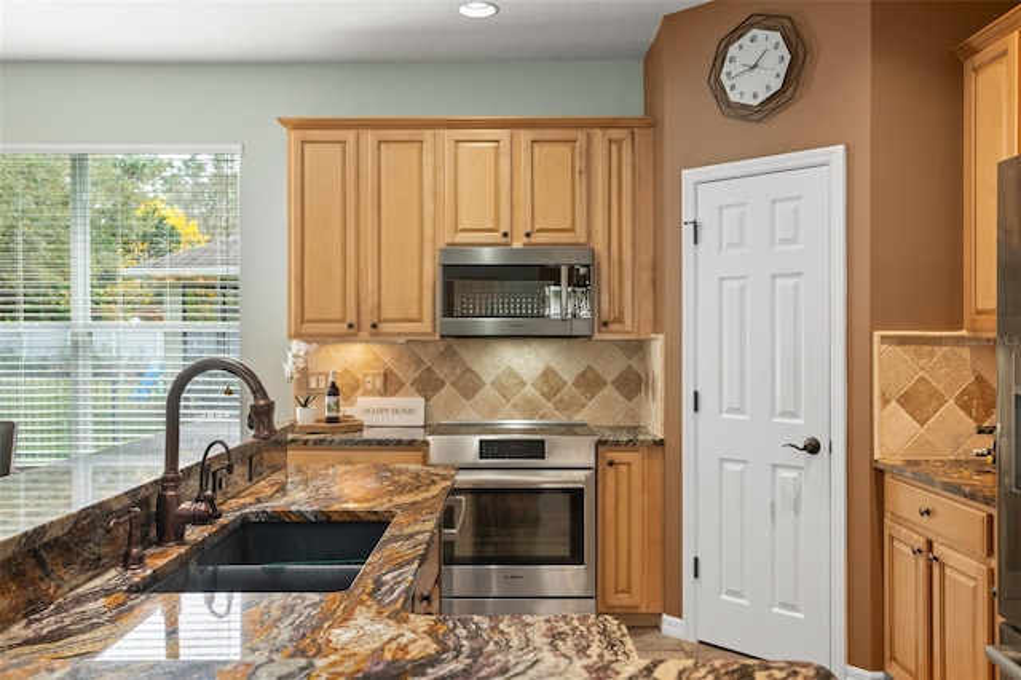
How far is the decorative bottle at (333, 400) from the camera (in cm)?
405.1
